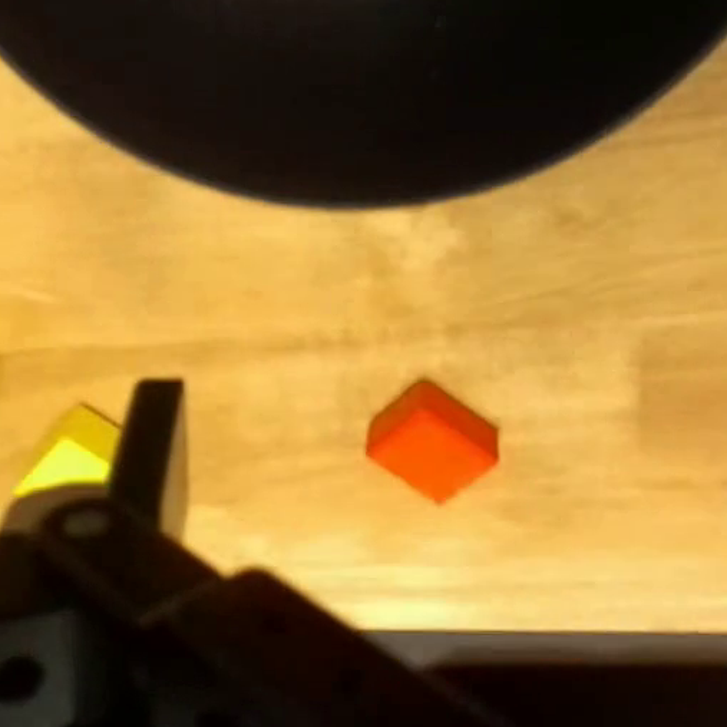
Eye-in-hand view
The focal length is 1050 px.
- the depth at the small red block seen at (x=433, y=443)? Use a full sentence.
- The small red block seen at (x=433, y=443) has a depth from the camera of 0.326m.
- I'm curious how wide the small red block seen at (x=433, y=443) is. Use a full sentence.
- The real-world width of the small red block seen at (x=433, y=443) is close to 0.038m.
